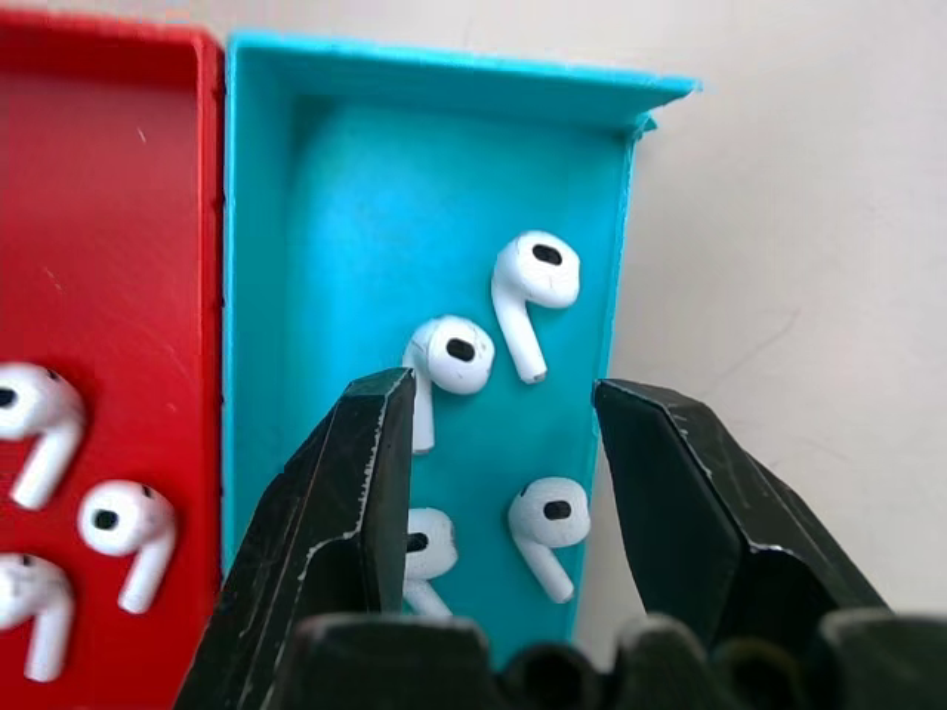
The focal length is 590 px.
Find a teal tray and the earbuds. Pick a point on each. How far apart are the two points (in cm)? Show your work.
Teal tray: pixel (357, 193), depth ≈ 12.5 cm
Earbuds: pixel (533, 298), depth ≈ 12.2 cm
Offset in the image plane ≈ 4.4 cm
Depth offset = 12.5 − 12.2 = 0.3 cm
Distance = √(offset in the image plane² + depth offset²) = √(4.4² + 0.3²) = 4.4 cm
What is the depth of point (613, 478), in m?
0.10
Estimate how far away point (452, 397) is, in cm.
13.2
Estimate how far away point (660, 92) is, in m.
0.10
